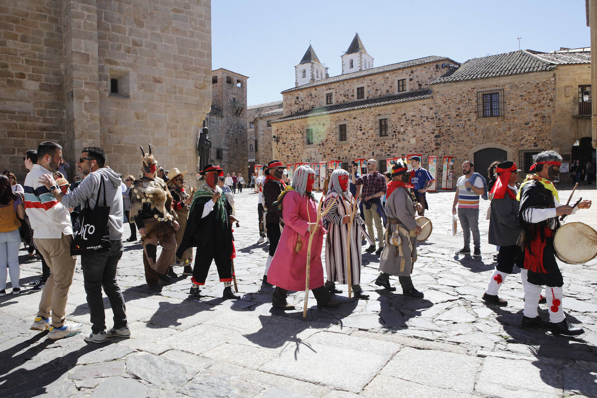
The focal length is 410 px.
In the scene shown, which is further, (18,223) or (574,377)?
(18,223)

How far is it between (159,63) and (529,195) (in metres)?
12.9

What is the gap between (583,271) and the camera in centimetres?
581

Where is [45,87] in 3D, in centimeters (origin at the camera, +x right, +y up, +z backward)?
(-744, 328, -1229)

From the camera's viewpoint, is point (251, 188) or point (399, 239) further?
point (251, 188)

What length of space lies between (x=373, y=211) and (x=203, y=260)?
4.12 metres

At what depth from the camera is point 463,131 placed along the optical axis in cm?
2681

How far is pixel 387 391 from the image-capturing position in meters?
2.79

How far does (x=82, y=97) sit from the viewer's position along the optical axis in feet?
39.5

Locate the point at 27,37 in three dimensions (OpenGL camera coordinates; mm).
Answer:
(-7740, 4617, -11924)

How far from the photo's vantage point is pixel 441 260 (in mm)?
6921

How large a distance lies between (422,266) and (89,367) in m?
4.91

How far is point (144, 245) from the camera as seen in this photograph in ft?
18.6

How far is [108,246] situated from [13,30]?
37.6 ft

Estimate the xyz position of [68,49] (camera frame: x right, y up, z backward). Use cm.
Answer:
(-670, 436, -1214)

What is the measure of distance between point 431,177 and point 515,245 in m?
4.63

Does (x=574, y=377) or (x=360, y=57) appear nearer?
(x=574, y=377)

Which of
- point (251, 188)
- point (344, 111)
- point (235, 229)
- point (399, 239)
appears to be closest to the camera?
point (399, 239)

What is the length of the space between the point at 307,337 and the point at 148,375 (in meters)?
1.39

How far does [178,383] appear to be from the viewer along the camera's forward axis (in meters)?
3.00

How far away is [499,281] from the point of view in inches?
179

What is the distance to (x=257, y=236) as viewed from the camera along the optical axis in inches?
406

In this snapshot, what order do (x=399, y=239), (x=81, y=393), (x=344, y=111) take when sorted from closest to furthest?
(x=81, y=393) → (x=399, y=239) → (x=344, y=111)
